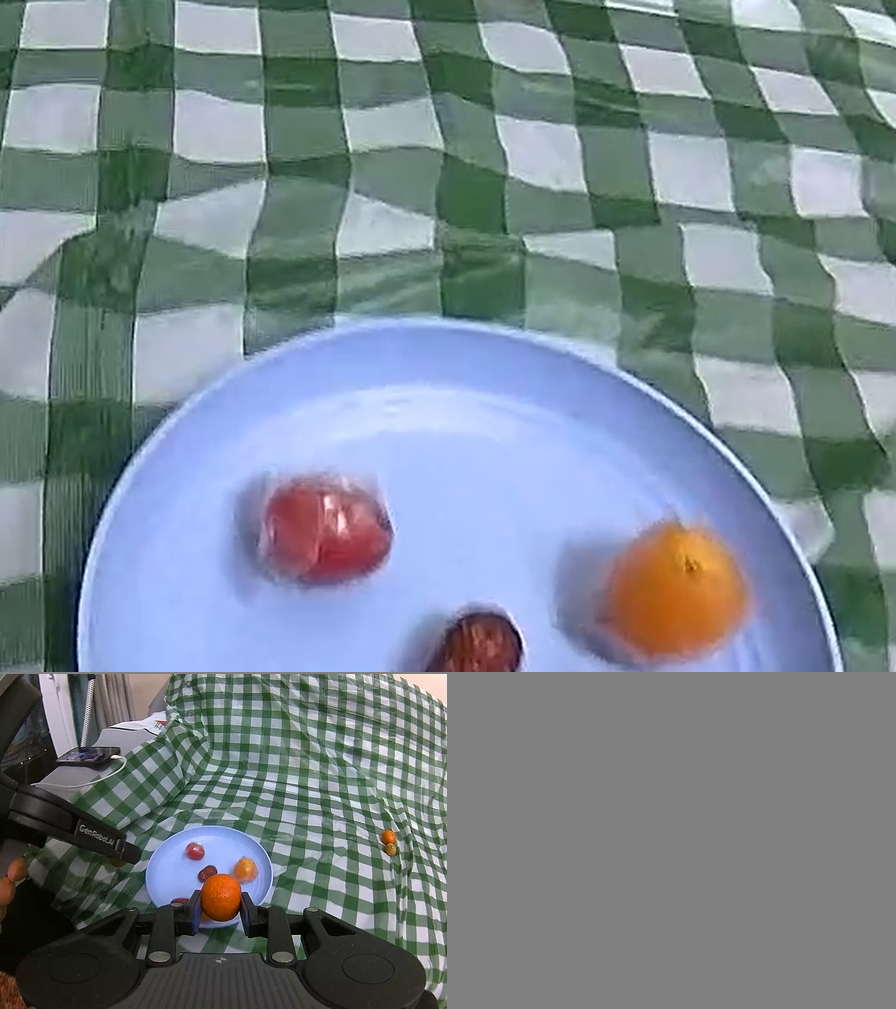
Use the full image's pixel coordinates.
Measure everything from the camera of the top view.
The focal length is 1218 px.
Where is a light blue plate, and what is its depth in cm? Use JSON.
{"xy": [498, 411], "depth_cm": 35.1}
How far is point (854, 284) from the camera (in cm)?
41.7
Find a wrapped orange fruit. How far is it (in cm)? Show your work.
Pixel: (673, 589)
Edge pixels: (616, 643), (728, 548)
Span in the image = √((728 - 616)² + (643 - 548)²) = 147 px
True span ≈ 3.9 cm
Depth = focal length · true span / span in the image = 1218 · 3.9 / 147 = 32.3 cm
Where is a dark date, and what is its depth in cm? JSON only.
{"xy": [468, 668], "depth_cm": 29.6}
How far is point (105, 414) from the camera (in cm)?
34.3
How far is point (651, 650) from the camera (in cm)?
30.8
